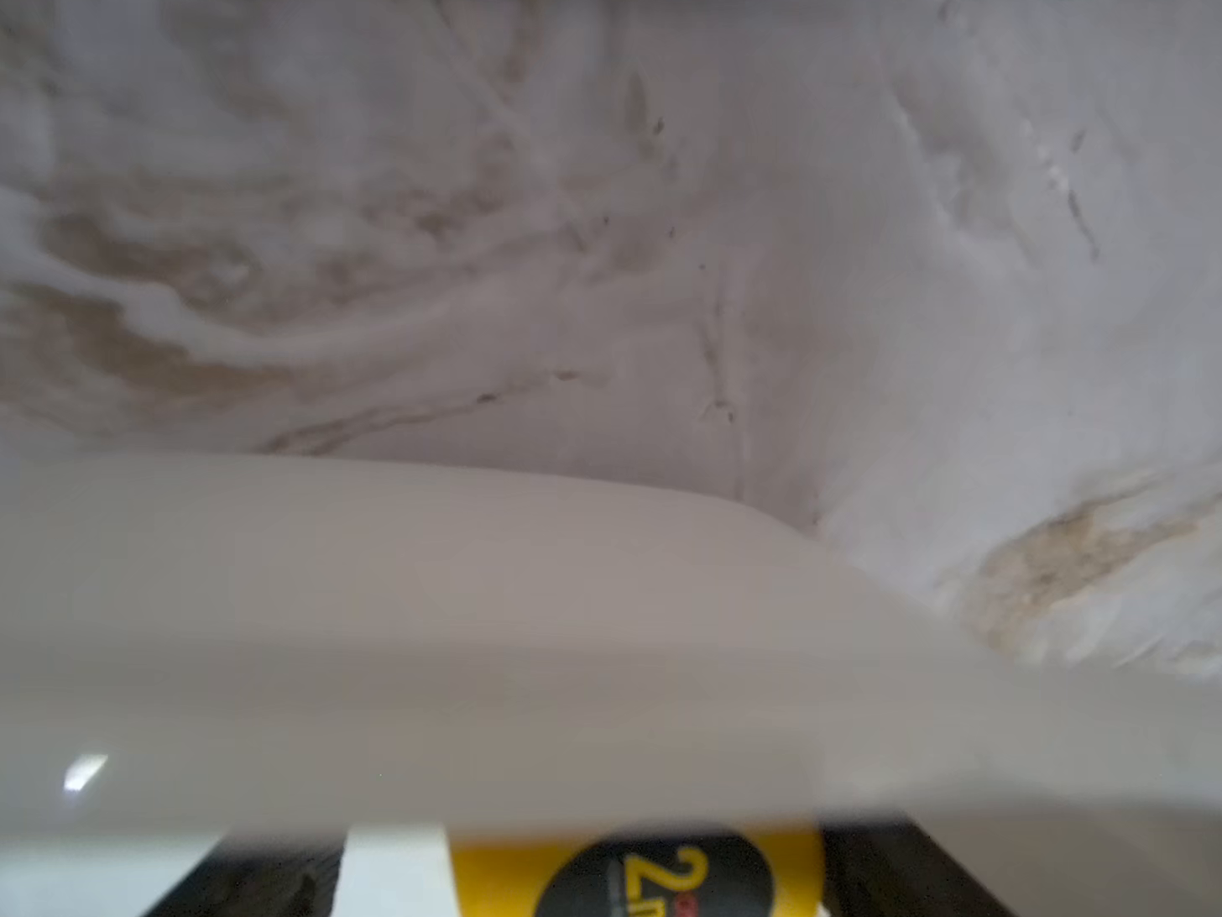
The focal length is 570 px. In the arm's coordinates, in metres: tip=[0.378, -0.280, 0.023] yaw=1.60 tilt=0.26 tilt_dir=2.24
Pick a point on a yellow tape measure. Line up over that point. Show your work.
Yellow tape measure: pixel (639, 895)
Where the gripper would land: (575, 791)
Gap right in the picture ≈ 0.003 m
Gap up in the picture ≈ 0.007 m, after correcting for the viewing angle (in raw pixels, the point is below the landing spot)
Picture right, in the arm's axes = (cos(yaw), sin(yaw)) = (cos(1.60), sin(1.60)) = (-0.029, 1.000)
Picture up, in the arm's axes = (-sin(yaw), cos(yaw)) = (-1.000, -0.029)
Move = gap right * picture right + gap up * picture up = 0.003 * (-0.029, 1.000) + 0.007 * (-1.000, -0.029) = (-0.007, 0.003) m
Goal = tip + move = (0.378, -0.280) + (-0.007, 0.003) = (0.371, -0.277) m
Length of the move = sqrt((-0.007)^2 + 0.003^2) = 0.008 m
Lined up before the move (within 0.02 m)? 0.008 < 0.02, so yes
